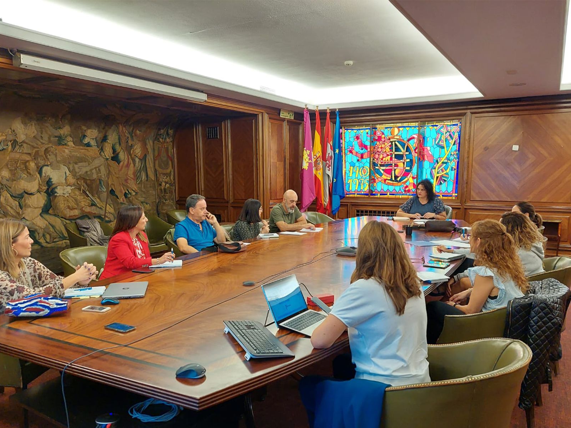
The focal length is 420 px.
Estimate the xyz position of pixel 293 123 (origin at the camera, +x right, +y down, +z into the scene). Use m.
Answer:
(0.15, -1.74, 8.18)

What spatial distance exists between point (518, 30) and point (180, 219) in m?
5.16

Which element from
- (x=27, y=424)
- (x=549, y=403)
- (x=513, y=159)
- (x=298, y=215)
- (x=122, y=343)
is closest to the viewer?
(x=122, y=343)

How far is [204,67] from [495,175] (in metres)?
4.95

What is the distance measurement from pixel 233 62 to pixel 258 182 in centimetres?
216

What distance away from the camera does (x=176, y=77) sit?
16.1 ft

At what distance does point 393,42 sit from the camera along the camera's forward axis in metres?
4.83

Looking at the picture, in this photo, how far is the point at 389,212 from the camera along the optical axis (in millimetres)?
7866

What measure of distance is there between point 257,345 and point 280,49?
4.23 metres

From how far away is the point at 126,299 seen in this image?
2349mm

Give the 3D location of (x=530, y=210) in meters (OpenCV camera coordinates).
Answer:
(2.31, -0.03, 4.04)

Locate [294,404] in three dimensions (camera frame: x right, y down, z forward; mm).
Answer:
(58, 1187, 2646)

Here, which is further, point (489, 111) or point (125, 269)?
point (489, 111)

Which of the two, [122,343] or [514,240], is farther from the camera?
[514,240]

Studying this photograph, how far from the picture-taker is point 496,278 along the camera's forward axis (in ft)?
8.16

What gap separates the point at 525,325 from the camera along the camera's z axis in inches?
87.4

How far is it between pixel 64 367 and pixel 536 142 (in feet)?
23.8

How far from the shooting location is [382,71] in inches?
250

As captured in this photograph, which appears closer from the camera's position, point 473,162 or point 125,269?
point 125,269

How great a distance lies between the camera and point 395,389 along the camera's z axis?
152cm

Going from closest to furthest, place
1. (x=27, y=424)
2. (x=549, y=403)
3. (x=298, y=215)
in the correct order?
(x=27, y=424) < (x=549, y=403) < (x=298, y=215)

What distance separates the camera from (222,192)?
770 centimetres

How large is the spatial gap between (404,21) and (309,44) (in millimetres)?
1141
